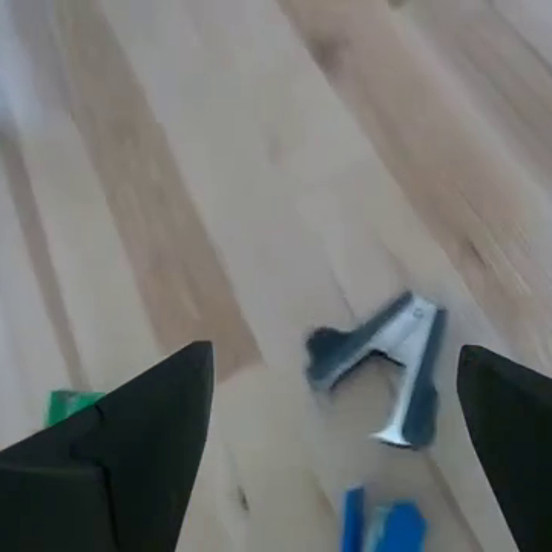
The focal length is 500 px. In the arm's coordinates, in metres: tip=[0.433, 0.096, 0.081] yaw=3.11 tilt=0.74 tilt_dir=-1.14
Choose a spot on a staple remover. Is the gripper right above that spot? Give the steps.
Staple remover: pixel (416, 331)
Going straight down, the gripper lands at: (398, 386)
Error right in the picture ≈ 0.005 m
Error up in the picture ≈ 0.019 m
Picture right, in the arm's axes = (cos(yaw), sin(yaw)) = (cos(3.11), sin(3.11)) = (-1.000, 0.032)
Picture up, in the arm's axes = (-sin(yaw), cos(yaw)) = (-0.032, -1.000)
Move = error right * picture right + error up * picture up = 0.005 * (-1.000, 0.032) + 0.019 * (-0.032, -1.000) = (-0.006, -0.019) m
Goal = tip + move = (0.433, 0.096) + (-0.006, -0.019) = (0.427, 0.077) m
Length of the move = sqrt((-0.006)^2 + (-0.019)^2) = 0.01992 m
Lined up (within 0.02 m)? 0.01992 < 0.02, so yes
